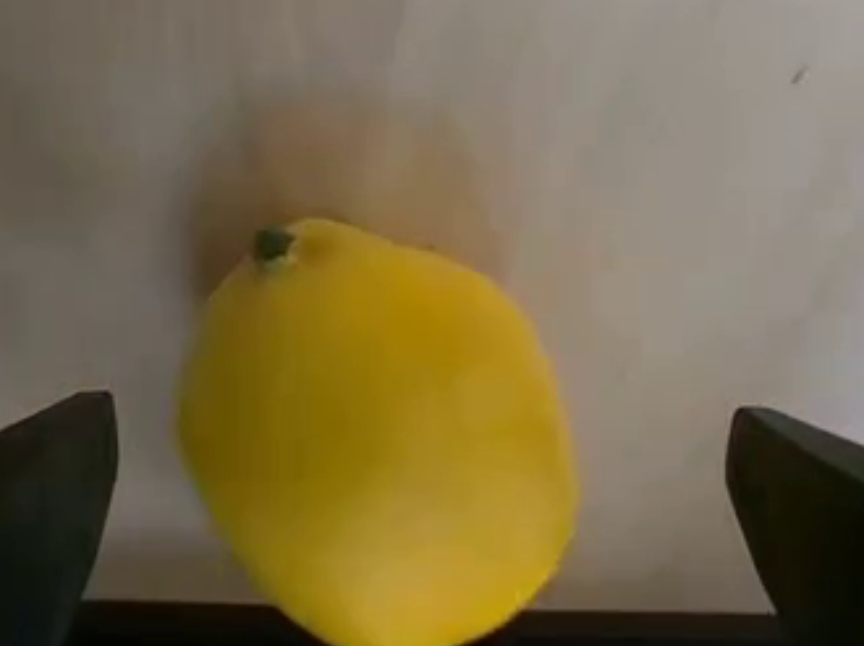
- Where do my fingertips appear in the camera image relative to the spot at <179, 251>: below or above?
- below
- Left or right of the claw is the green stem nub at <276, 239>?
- left
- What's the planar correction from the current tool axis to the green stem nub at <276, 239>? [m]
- left 0.021 meters, up 0.022 meters
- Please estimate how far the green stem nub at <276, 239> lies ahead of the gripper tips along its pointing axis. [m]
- 0.013 meters
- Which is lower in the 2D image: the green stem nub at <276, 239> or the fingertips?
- the fingertips
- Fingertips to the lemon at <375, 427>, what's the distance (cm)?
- 0.8 centimeters
